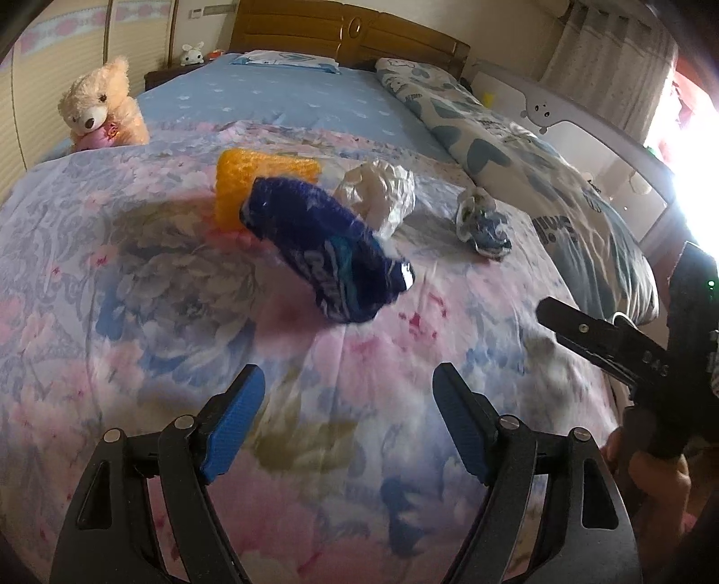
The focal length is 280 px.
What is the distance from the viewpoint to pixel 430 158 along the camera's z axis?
60.6 cm

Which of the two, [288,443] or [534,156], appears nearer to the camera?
[288,443]

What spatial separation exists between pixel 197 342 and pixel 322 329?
0.247 feet

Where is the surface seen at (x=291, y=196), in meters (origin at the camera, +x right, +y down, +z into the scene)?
(-0.031, -0.056, 0.148)

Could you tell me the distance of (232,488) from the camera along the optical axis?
0.321 feet

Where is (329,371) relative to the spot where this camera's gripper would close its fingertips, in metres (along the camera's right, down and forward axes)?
(-0.009, 0.008, 0.019)

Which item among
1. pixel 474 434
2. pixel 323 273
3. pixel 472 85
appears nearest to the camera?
pixel 474 434

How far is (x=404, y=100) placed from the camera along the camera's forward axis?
40.06 inches

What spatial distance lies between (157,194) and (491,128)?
44.59 inches

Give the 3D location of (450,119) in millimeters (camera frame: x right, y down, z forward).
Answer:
(349, -584, 740)

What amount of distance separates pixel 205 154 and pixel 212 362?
259mm

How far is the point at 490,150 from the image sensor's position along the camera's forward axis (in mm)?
570

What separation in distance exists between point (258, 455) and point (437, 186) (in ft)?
1.147

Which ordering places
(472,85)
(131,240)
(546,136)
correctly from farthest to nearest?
(472,85) > (546,136) > (131,240)

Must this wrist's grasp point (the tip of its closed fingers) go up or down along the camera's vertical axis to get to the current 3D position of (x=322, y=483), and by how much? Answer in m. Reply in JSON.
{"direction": "down", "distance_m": 0.055}

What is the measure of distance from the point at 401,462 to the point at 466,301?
0.136 meters

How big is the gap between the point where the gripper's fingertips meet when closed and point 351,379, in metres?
0.023

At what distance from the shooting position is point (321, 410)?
0.441ft

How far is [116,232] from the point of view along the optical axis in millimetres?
171

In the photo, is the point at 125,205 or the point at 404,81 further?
the point at 404,81

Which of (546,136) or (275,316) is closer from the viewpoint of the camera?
(275,316)

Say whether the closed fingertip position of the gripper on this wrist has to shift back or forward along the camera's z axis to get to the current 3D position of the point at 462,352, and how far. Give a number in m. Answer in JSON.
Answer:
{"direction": "forward", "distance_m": 0.046}

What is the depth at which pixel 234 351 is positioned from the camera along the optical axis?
0.470ft

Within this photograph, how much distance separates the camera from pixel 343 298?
0.145m

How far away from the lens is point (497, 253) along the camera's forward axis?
0.236 metres

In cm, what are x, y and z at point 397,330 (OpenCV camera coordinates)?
(3.3, 2.3, 17.7)

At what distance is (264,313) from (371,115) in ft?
2.833
